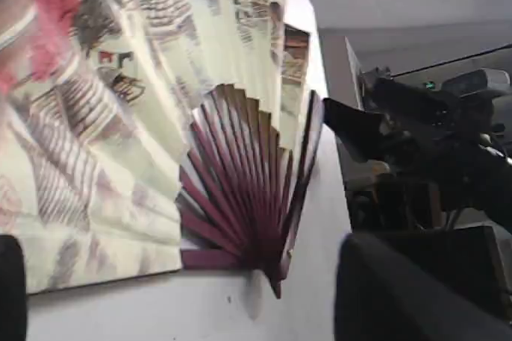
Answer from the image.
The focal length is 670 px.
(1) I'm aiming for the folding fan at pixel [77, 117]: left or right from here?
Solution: Left.
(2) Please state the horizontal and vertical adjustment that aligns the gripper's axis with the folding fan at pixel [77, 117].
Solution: 3.9 cm left / 2.1 cm down.
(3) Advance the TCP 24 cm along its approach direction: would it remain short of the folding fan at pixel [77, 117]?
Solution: No.
